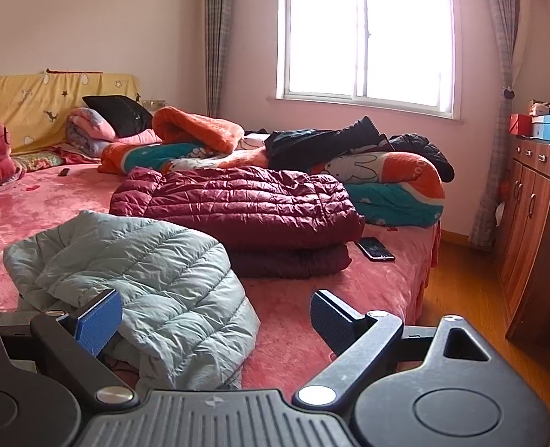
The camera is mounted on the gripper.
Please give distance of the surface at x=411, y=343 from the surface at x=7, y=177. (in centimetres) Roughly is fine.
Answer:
134 centimetres.
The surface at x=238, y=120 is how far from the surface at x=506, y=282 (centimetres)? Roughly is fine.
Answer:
219 centimetres.
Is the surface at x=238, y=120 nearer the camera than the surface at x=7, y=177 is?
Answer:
No.
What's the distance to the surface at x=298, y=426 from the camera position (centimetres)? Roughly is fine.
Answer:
5 centimetres.
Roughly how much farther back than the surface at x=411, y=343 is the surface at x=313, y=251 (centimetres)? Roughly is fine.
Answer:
42 centimetres.
